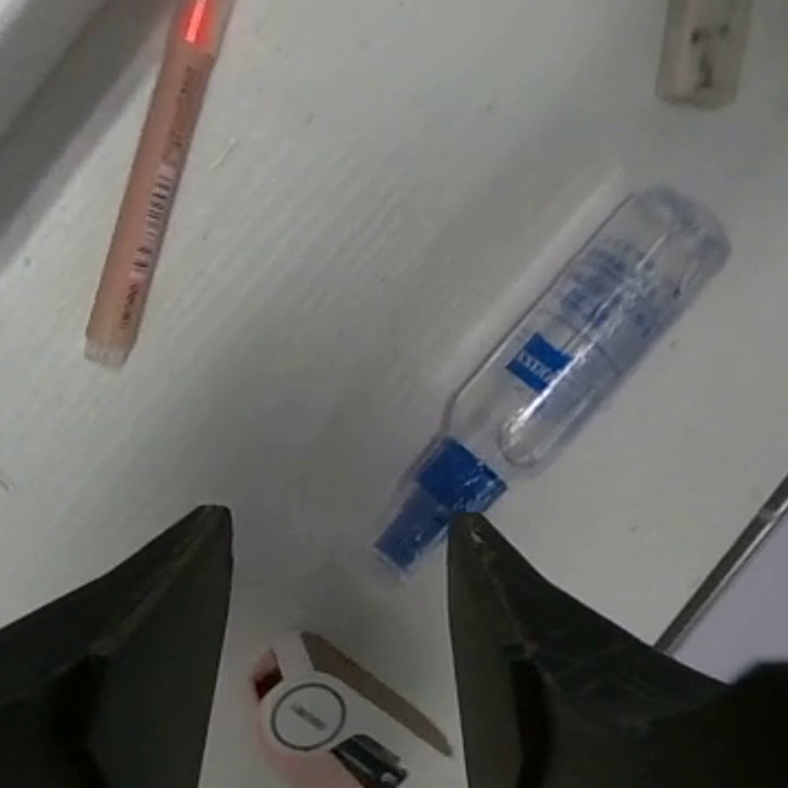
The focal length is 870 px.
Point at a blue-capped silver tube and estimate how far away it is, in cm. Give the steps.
Position in the image: (572, 369)
Edge pixels: (389, 561), (698, 203)
Apparent span = sqrt((698 - 389)^2 + (561 - 203)^2) = 473 px
Physical span ≈ 13.0 cm
Depth = focal length * physical span / apparent span = 870 * 13.0 / 473 = 23.9 cm
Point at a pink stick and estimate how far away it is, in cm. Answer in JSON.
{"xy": [153, 160], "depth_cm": 21.1}
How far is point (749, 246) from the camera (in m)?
0.270
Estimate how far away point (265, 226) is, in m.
0.230
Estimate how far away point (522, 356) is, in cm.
23.3
